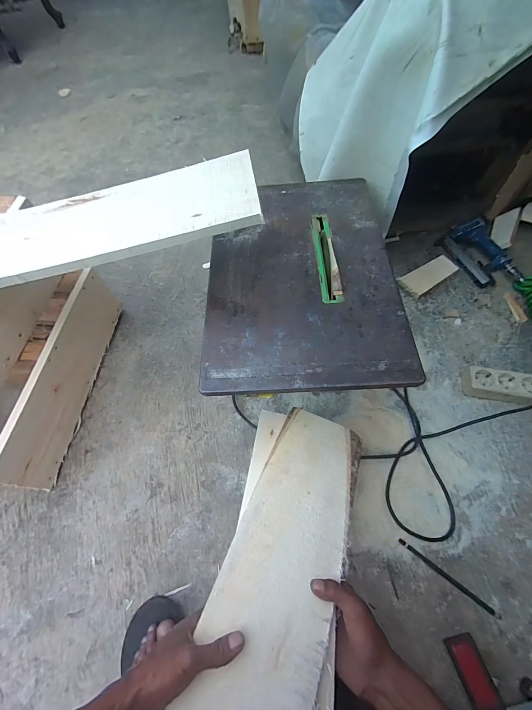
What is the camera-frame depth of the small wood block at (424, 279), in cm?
83.0
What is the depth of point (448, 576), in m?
0.521
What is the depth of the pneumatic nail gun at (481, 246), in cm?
82.7
